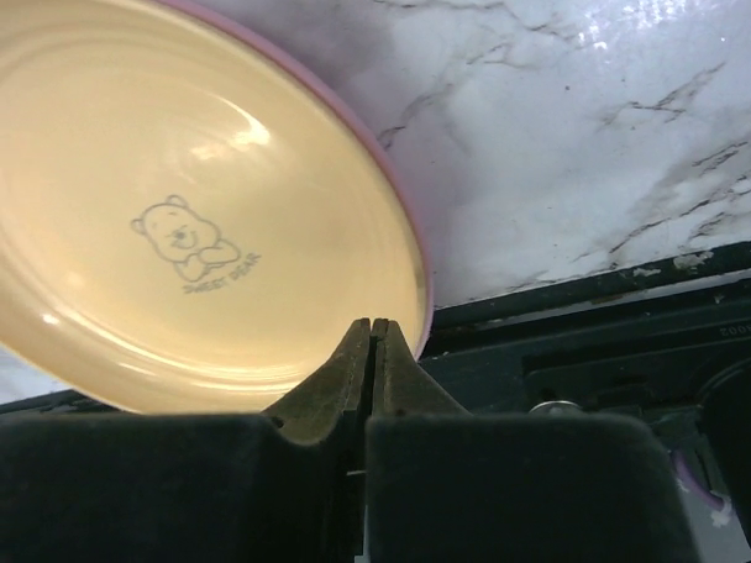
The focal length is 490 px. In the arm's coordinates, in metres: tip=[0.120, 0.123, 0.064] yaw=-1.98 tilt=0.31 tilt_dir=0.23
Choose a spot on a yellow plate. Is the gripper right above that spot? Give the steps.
Yellow plate: at (201, 224)
Going straight down, the gripper lands at: (399, 274)
Gap right in the picture ≈ -0.080 m
Gap up in the picture ≈ 0.009 m
Picture right, in the arm's axes = (cos(yaw), sin(yaw)) = (cos(-1.98), sin(-1.98)) = (-0.398, -0.917)
Picture up, in the arm's axes = (-sin(yaw), cos(yaw)) = (0.917, -0.398)
Move = gap right × picture right + gap up × picture up = -0.080 × (-0.398, -0.917) + 0.009 × (0.917, -0.398) = (0.040, 0.070) m
New position = tip + move = (0.120, 0.123) + (0.040, 0.070) = (0.160, 0.193) m
Length of the move = √(0.040² + 0.070²) = 0.081 m
Lined up (within 0.02 m)? 0.081 ≥ 0.02, so no
